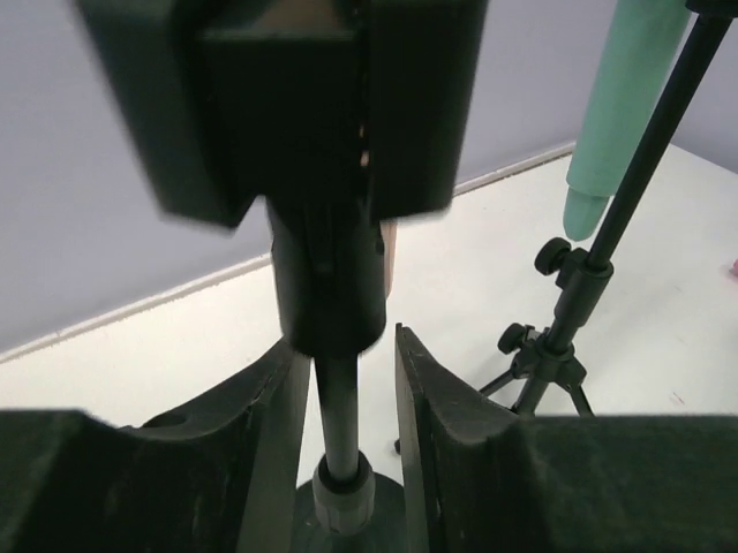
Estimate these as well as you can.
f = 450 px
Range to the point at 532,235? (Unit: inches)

Depth: 19.9 inches.

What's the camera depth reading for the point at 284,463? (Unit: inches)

4.2 inches from the camera.

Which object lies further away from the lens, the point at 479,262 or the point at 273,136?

I'd go with the point at 479,262.

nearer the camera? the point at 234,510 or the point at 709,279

The nearer one is the point at 234,510.

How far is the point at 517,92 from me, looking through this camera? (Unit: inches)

Looks like 21.7 inches.

